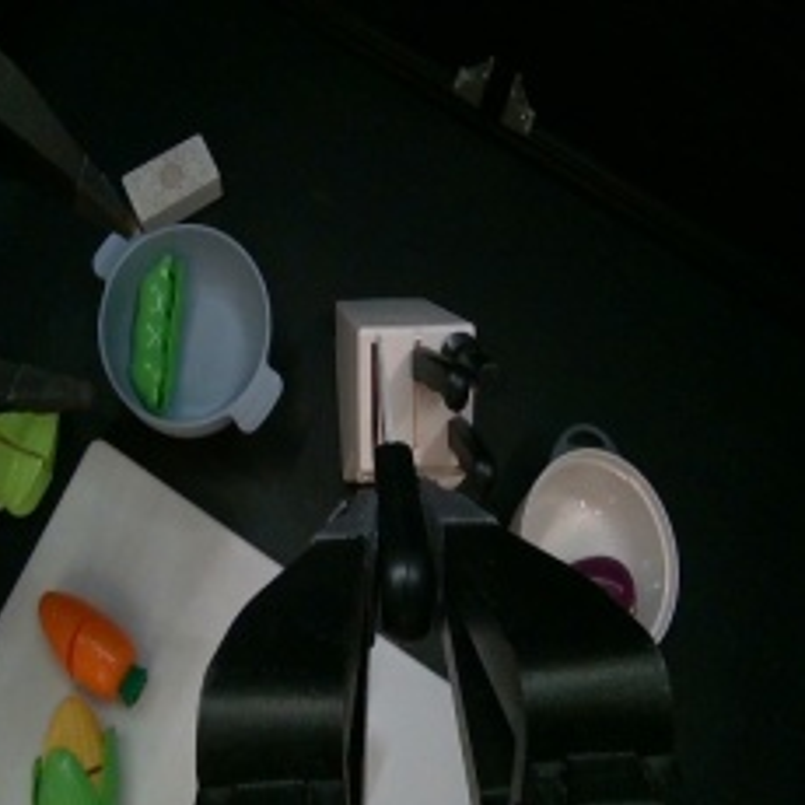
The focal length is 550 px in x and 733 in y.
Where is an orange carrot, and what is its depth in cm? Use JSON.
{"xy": [89, 645], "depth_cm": 35.9}
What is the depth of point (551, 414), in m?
0.478
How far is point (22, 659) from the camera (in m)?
0.379
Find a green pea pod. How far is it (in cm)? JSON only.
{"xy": [162, 295], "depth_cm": 42.4}
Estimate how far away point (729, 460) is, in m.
0.487
